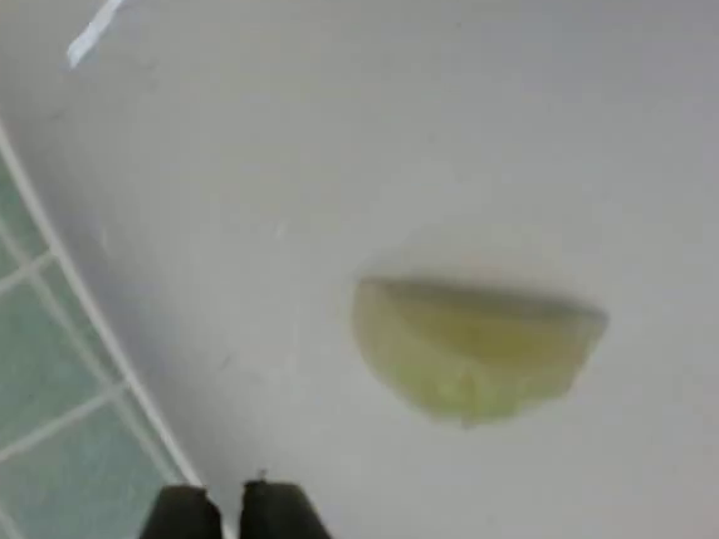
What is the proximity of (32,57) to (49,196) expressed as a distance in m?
0.032

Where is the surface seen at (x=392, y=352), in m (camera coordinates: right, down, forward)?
(0.008, 0.021, 0.284)

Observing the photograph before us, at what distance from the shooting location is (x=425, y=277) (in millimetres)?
283

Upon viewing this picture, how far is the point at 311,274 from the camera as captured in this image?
282 millimetres

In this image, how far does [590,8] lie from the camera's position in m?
0.273

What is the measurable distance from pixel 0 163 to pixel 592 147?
144 mm

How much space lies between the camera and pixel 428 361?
0.282 m

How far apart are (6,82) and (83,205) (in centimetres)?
3.4

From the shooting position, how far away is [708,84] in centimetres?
27.8

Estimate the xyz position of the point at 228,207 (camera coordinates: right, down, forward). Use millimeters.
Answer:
(-32, -15, 277)

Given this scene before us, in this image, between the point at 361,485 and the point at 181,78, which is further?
the point at 361,485

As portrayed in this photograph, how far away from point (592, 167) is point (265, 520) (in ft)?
0.633

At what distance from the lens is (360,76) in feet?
0.894

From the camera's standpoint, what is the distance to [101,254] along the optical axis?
0.268 metres

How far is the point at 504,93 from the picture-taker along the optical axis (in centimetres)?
27.6

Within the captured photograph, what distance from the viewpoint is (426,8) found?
27.0cm

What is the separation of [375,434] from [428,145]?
74 mm

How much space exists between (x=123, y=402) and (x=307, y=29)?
0.347 ft

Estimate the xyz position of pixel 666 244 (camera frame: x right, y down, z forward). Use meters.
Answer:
(0.073, -0.006, 0.285)
